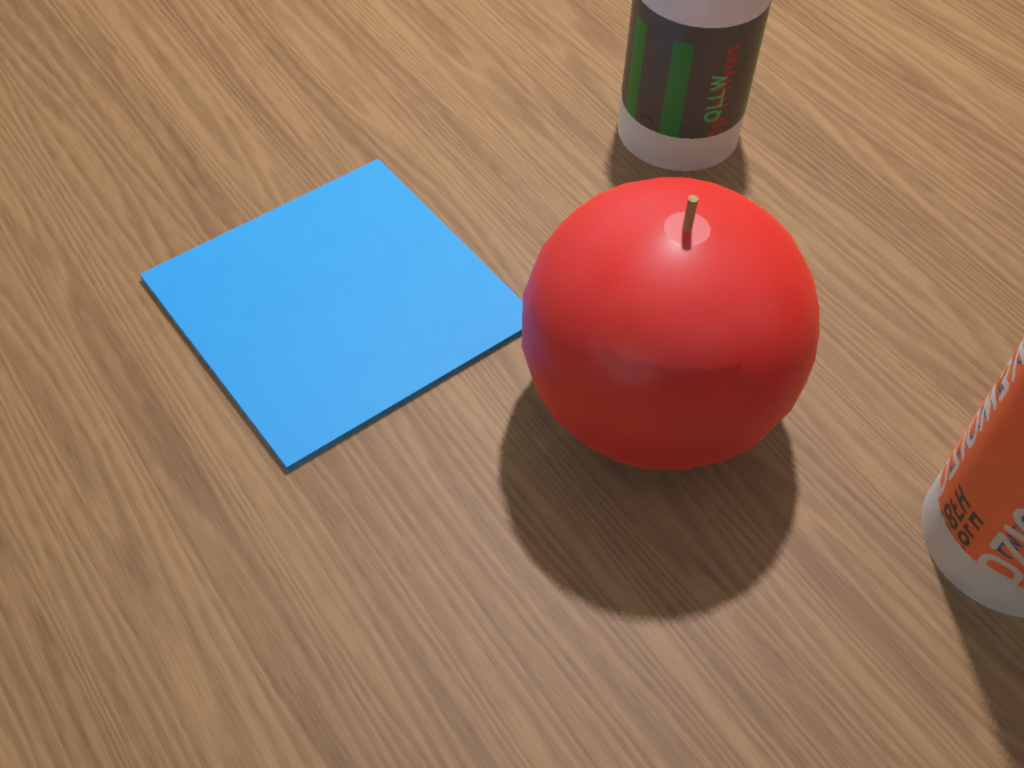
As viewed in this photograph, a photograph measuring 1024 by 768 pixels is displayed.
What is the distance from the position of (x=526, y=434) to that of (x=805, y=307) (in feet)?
0.301

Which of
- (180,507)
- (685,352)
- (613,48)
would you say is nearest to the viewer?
(685,352)

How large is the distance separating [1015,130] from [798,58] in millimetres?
86

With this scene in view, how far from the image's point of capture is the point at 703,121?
380 millimetres

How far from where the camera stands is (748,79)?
1.236ft

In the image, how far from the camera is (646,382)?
0.889 feet

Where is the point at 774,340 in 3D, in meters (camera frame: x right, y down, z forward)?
(0.065, -0.011, 0.273)

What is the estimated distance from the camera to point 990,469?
0.271 m

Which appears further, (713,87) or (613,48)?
(613,48)

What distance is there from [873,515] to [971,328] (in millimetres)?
83

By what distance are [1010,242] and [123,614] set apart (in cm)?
30.8

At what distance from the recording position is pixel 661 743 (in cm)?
27.4

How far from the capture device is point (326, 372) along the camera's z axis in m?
0.338

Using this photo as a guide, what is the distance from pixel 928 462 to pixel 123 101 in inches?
12.25

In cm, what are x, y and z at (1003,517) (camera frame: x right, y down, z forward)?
(12.1, 3.3, 27.2)

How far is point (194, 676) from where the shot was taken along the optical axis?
0.282 meters

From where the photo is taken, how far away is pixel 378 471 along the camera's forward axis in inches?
12.60

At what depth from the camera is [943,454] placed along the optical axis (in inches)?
12.88

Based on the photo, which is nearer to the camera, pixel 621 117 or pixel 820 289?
pixel 820 289

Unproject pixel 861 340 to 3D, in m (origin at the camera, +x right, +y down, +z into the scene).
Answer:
(0.111, -0.014, 0.353)

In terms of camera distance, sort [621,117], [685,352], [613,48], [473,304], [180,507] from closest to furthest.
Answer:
[685,352]
[180,507]
[473,304]
[621,117]
[613,48]

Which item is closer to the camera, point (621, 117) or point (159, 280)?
point (159, 280)

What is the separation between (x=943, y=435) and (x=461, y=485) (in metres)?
0.145
